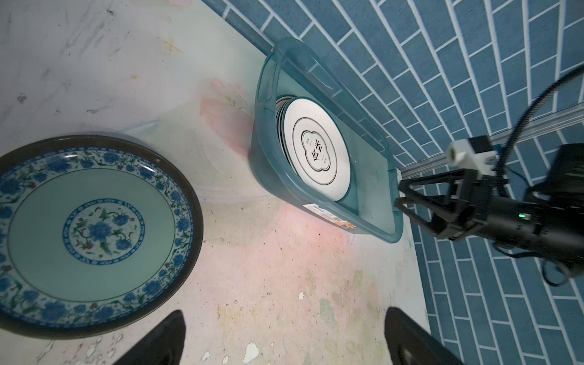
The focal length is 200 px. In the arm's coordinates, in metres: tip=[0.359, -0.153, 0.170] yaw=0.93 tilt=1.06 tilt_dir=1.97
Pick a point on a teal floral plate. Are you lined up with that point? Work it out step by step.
Teal floral plate: at (102, 217)
Where the gripper would land if lowered straight down: (178, 296)
Error right in the image ≈ -0.074 m
Error up in the image ≈ 0.063 m
Image right, in the arm's axes = (cos(yaw), sin(yaw)) = (cos(0.93), sin(0.93)) = (0.598, 0.802)
Image up, in the arm's axes = (-sin(yaw), cos(yaw)) = (-0.802, 0.598)
Move = error right × image right + error up × image up = -0.074 × (0.598, 0.802) + 0.063 × (-0.802, 0.598) = (-0.095, -0.022) m
Target = tip + move = (0.359, -0.153) + (-0.095, -0.022) = (0.264, -0.175) m
Distance to move = √((-0.095)² + (-0.022)²) = 0.098 m
Lined up (within 0.02 m)? 0.098 ≥ 0.02, so no
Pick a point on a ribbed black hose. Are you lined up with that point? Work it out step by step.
Ribbed black hose: at (499, 169)
Where the gripper would land if lowered straight down: (178, 296)
Error right in the image ≈ 0.294 m
Error up in the image ≈ 0.142 m
Image right, in the arm's axes = (cos(yaw), sin(yaw)) = (cos(0.93), sin(0.93)) = (0.598, 0.802)
Image up, in the arm's axes = (-sin(yaw), cos(yaw)) = (-0.802, 0.598)
Move = error right × image right + error up × image up = 0.294 × (0.598, 0.802) + 0.142 × (-0.802, 0.598) = (0.062, 0.321) m
Target = tip + move = (0.359, -0.153) + (0.062, 0.321) = (0.421, 0.168) m
Distance to move = √(0.062² + 0.321²) = 0.327 m
Lined up (within 0.02 m)? 0.327 ≥ 0.02, so no
